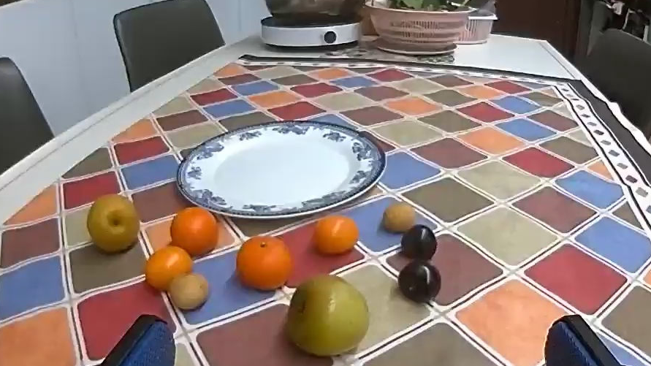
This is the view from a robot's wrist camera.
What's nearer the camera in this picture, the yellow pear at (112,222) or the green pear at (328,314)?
green pear
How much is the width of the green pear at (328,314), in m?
0.047
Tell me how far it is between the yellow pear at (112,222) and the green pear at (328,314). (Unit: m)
0.206
